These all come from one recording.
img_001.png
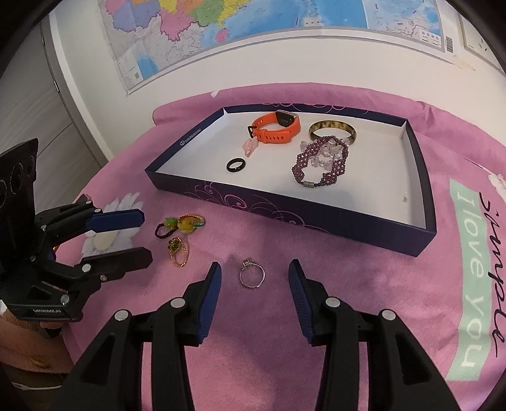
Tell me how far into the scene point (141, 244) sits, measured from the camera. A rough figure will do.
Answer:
7in.
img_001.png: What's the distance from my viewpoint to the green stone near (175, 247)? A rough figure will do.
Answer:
6in.
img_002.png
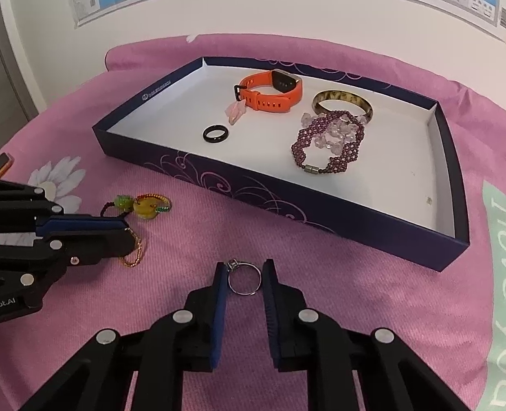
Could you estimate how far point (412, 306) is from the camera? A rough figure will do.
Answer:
4in.
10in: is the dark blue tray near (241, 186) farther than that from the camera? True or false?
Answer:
False.
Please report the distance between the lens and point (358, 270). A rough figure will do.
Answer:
5in.
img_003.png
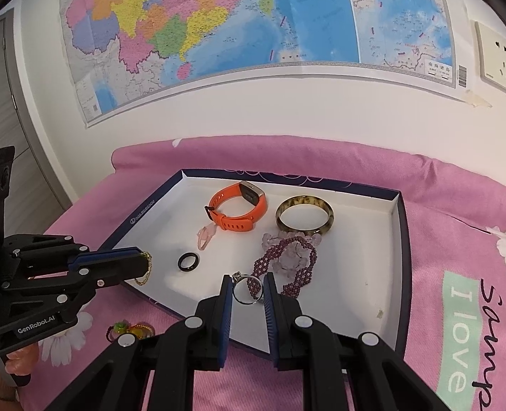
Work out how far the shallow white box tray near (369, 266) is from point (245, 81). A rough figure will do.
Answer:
12in.
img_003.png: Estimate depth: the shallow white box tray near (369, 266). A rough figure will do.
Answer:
7in.
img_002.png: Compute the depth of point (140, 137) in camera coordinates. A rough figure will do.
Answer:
9in.
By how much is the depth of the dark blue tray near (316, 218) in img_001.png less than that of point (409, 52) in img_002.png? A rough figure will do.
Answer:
4in.
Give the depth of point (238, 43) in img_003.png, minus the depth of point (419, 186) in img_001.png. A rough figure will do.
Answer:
5in.
